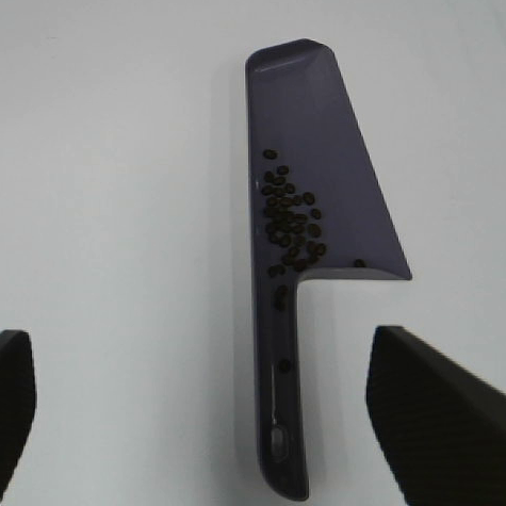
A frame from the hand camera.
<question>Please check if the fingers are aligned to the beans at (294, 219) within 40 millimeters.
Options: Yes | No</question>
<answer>No</answer>
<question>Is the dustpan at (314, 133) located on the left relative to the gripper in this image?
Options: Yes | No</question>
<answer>No</answer>
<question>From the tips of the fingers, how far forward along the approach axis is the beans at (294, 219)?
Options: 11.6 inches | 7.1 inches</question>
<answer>11.6 inches</answer>
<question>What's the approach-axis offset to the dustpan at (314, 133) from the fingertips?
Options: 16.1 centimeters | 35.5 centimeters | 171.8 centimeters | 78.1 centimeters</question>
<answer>35.5 centimeters</answer>
